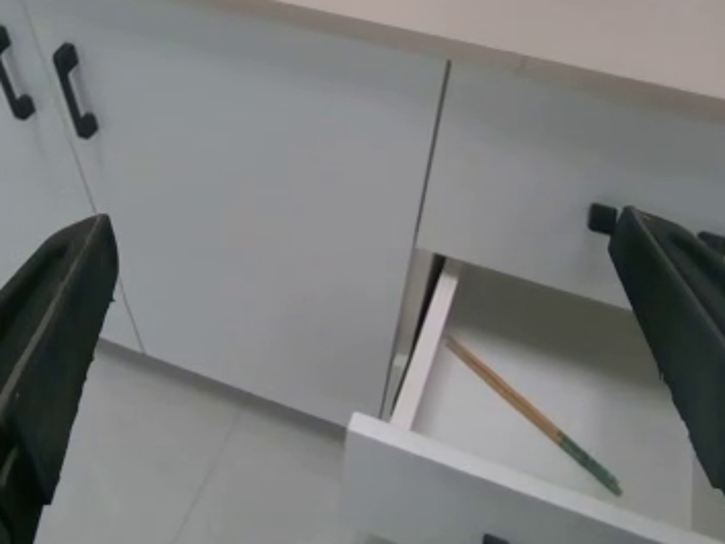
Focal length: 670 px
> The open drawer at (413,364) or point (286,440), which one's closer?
The closer one is the open drawer at (413,364).
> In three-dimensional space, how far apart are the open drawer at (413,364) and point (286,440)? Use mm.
approx 484 mm
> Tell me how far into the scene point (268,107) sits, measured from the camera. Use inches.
The depth is 22.2 in.
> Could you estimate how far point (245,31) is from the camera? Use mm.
Around 513 mm.
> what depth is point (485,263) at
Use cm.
The depth is 62.7 cm.
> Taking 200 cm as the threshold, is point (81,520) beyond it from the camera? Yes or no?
no
